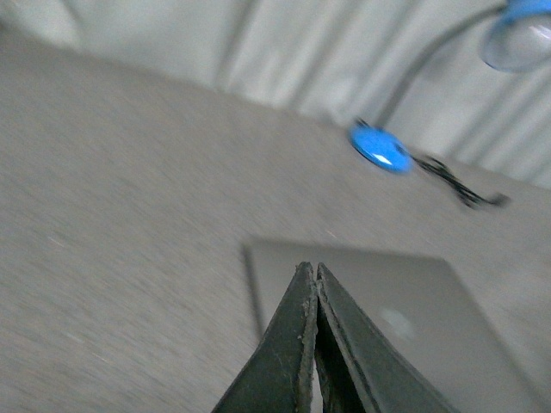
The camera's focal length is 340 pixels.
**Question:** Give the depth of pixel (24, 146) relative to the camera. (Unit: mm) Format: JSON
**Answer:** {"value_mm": 392}

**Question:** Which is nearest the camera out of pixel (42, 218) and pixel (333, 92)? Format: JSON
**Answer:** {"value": "pixel (42, 218)"}

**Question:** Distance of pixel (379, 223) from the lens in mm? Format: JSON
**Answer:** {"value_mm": 520}

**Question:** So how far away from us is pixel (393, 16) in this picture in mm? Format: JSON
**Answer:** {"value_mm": 561}

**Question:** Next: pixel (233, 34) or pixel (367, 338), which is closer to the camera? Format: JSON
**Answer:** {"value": "pixel (367, 338)"}

